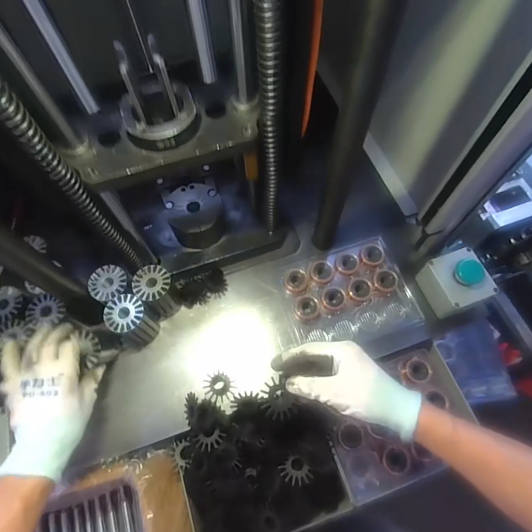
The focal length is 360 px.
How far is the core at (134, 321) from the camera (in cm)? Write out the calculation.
Endpoints: (112, 298), (148, 344)
Physical span ≈ 8.5 cm
Apparent span = √((148 − 112)² + (344 − 298)²) = 58 px
Distance = focal length × physical span ÷ apparent span = 360 × 8.5 ÷ 58 = 52.8 cm
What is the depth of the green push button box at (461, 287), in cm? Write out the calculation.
Endpoints: (424, 296), (484, 266)
Physical span ≈ 10.0 cm
Apparent span = √((484 − 424)² + (296 − 266)²) = 67 px
Distance = focal length × physical span ÷ apparent span = 360 × 10.0 ÷ 67 = 53.7 cm
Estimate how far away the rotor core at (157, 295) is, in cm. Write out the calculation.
Endpoints: (138, 270), (179, 311)
Physical span ≈ 8.6 cm
Apparent span = √((179 − 138)² + (311 − 270)²) = 58 px
Distance = focal length × physical span ÷ apparent span = 360 × 8.6 ÷ 58 = 53.4 cm
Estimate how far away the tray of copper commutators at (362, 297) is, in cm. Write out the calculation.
Endpoints: (278, 335), (426, 335)
Physical span ≈ 23.1 cm
Apparent span = 426 − 278 = 148 px
Distance = focal length × physical span ÷ apparent span = 360 × 23.1 ÷ 148 = 56.2 cm
